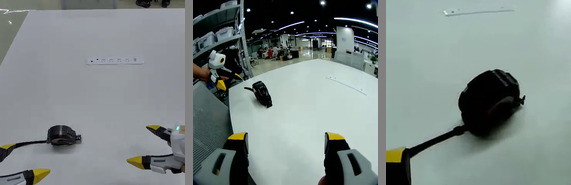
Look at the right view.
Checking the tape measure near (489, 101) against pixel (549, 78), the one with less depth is the tape measure near (489, 101).
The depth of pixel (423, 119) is twenty-five centimetres.
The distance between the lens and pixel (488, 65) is thirty-six centimetres.
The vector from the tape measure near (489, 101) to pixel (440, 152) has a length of ten centimetres.
